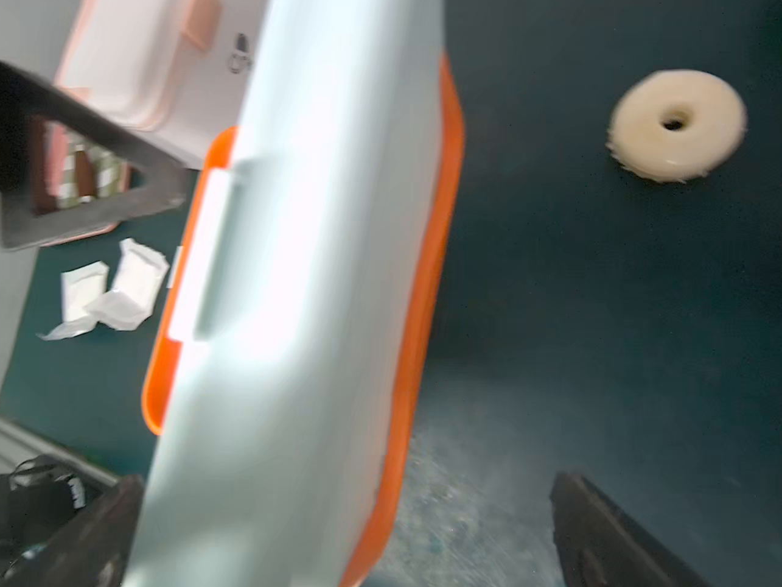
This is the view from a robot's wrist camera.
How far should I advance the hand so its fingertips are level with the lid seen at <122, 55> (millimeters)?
343
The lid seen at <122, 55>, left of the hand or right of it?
left
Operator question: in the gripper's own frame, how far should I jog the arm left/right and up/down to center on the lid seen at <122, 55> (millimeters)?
left by 199, up by 83
